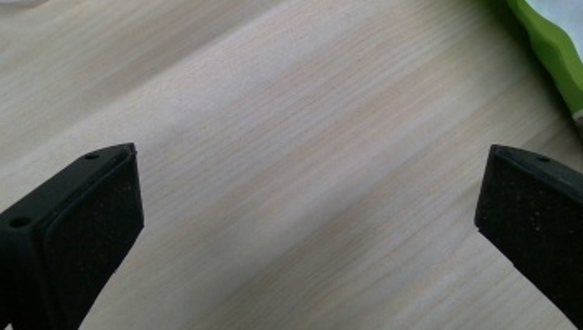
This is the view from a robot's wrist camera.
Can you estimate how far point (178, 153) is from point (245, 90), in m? It's about 0.036 m.
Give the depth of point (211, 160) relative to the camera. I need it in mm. It's 134 mm away.
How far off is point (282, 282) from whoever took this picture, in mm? 127 mm, roughly.
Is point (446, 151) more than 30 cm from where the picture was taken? no
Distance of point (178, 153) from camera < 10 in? yes
